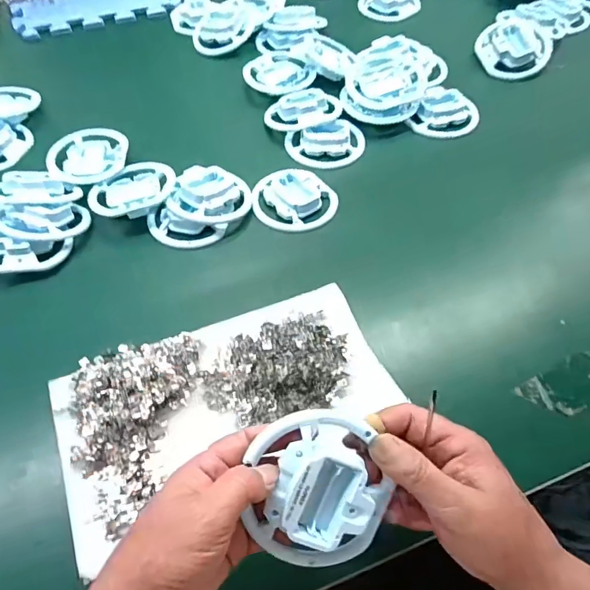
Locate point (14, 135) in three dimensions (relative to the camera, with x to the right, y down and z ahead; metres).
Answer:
(-0.392, -0.217, 0.620)

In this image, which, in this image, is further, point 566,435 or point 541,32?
point 541,32

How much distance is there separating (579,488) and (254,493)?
715mm

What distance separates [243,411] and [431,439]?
170 millimetres

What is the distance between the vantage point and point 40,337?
1.410ft

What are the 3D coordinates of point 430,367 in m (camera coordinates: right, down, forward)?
(0.127, 0.073, 0.431)

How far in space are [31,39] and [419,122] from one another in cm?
66.8

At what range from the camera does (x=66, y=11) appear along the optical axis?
0.857 meters

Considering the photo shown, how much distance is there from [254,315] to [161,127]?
0.389 m

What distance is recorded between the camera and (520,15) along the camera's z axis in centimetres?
83.5

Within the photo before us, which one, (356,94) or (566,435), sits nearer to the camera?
(566,435)

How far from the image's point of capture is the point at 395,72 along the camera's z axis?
716 mm

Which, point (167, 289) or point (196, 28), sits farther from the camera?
point (196, 28)

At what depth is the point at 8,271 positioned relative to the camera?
1.535 feet

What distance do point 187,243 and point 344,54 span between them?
441mm

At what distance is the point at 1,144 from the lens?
23.75 inches

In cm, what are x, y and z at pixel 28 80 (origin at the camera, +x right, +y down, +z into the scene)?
(-43.4, -34.0, 73.8)

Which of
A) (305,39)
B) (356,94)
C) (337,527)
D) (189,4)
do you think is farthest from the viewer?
(189,4)

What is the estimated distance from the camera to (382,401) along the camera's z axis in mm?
406

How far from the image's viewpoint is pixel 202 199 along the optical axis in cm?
52.2

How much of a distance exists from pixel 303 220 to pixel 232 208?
8.9cm

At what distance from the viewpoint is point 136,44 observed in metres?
0.818

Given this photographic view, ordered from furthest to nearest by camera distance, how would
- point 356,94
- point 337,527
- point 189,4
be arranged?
point 189,4, point 356,94, point 337,527
